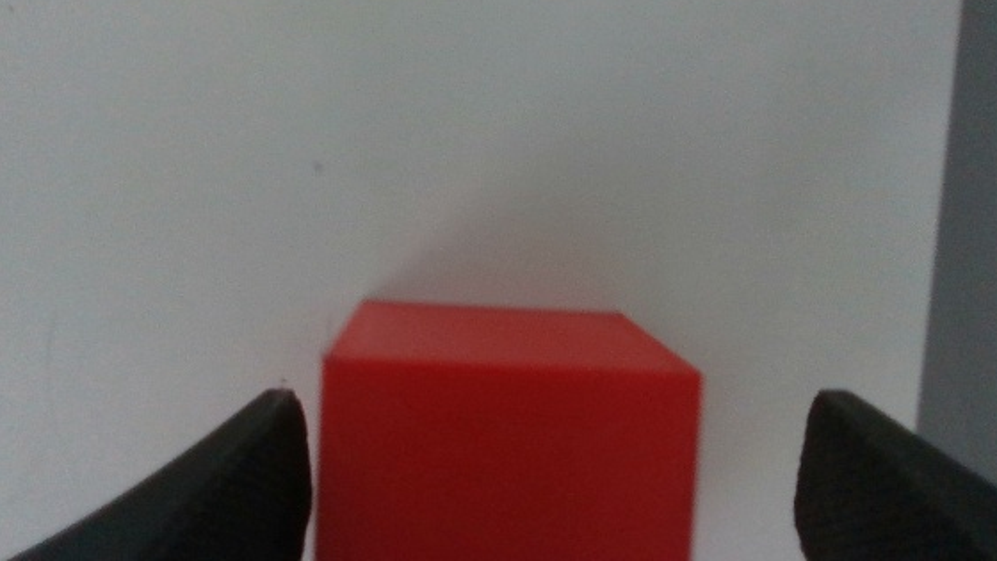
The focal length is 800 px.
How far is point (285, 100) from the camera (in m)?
0.152
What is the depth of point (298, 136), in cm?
15.3
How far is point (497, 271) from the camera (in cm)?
15.8
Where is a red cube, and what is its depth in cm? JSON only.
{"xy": [511, 446], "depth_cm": 11.1}
